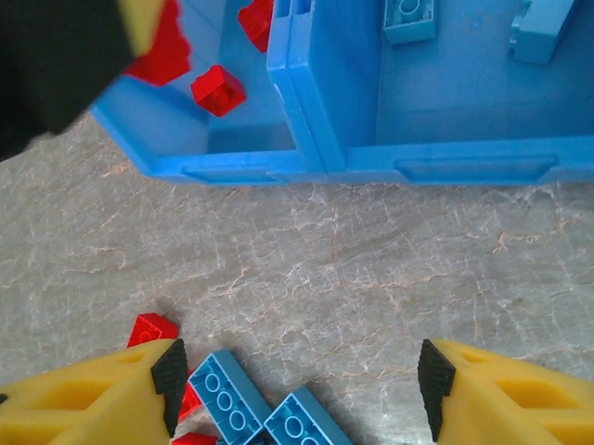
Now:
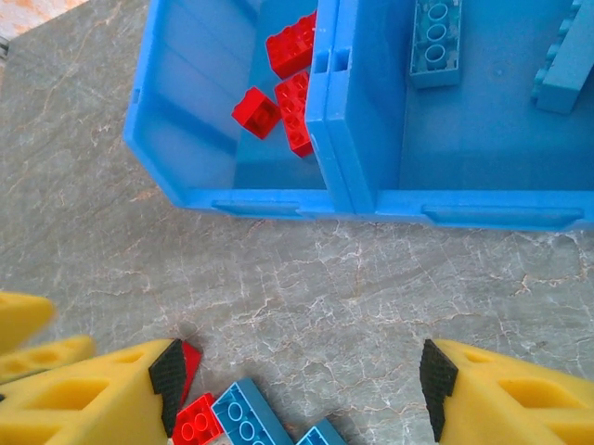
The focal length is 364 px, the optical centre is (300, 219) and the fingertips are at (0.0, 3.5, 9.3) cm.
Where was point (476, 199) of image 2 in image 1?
[450, 151]
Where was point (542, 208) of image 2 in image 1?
[517, 157]
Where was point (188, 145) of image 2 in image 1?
[156, 110]
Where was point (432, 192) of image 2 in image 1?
[405, 146]
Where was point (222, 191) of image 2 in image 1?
[192, 157]
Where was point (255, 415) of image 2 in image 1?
[233, 385]
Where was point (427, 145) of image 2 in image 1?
[403, 103]
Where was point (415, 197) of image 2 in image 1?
[387, 152]
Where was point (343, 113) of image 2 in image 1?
[307, 58]
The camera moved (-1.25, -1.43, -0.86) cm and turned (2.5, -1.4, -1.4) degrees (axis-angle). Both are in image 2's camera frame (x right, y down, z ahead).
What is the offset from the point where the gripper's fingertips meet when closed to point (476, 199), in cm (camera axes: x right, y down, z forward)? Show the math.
In image 1: (450, 151)
Lens distortion: small
With the camera's turn undone = (450, 151) rotated by (-2.5, 1.4, 1.4) degrees = (461, 170)
Disparity in y = 170 − 199 = -29 px
Pixels from centre = 170 − 219 = -49 px
Depth = (focal length × move down − pixels from centre × move ahead) ÷ disparity = (364 × (-1.43) − (-49) × (-0.86)) ÷ (-29) = (-520.52 − 42.14) ÷ (-29) = -562.66 ÷ (-29) = 19.4 cm
Right of the camera = (x − centre x) × depth ÷ focal length = (476 − 300) × 19.4 ÷ 364 = 9.4 cm
Down from the camera = (y − centre y) × depth ÷ focal length = (199 − 219) × 19.4 ÷ 364 = -1.1 cm
From the fingertips = (right, down, depth) − fingertips = (9.4, -1.1, 19.4) − (0.0, 3.5, 9.3) = (9.4, -4.6, 10.1) cm
Between the fingers? no
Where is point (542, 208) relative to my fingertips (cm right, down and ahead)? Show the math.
In image 1: (517, 157)
Lens distortion: small
With the camera's turn undone = (517, 157) rotated by (-2.5, 1.4, 1.4) degrees = (529, 178)
Disparity in y = 178 − 208 = -30 px
Pixels from centre = 178 − 219 = -41 px
Depth = (focal length × move down − pixels from centre × move ahead) ÷ disparity = (364 × (-1.43) − (-41) × (-0.86)) ÷ (-30) = (-520.52 − 35.26) ÷ (-30) = -555.78 ÷ (-30) = 18.5 cm
Right of the camera = (x − centre x) × depth ÷ focal length = (542 − 300) × 18.5 ÷ 364 = 12.3 cm
Down from the camera = (y − centre y) × depth ÷ focal length = (208 − 219) × 18.5 ÷ 364 = -0.6 cm
From the fingertips = (right, down, depth) − fingertips = (12.3, -0.6, 18.5) − (0.0, 3.5, 9.3) = (12.3, -4.1, 9.2) cm
Between the fingers? no
